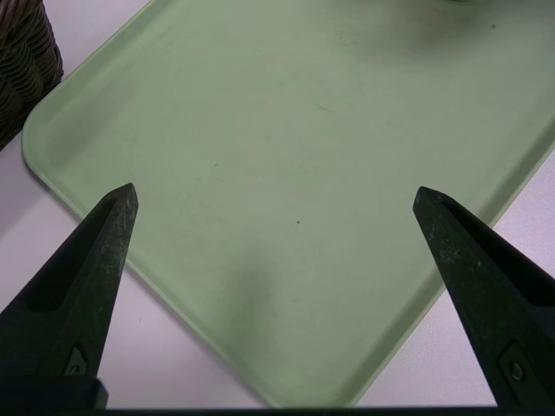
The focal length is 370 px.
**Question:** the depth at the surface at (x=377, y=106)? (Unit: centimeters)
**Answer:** 25.3 centimeters.

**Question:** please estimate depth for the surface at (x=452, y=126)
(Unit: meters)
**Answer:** 0.250 meters.

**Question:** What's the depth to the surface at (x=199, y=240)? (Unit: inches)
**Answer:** 9.0 inches.

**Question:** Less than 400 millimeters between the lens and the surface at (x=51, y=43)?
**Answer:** Yes.

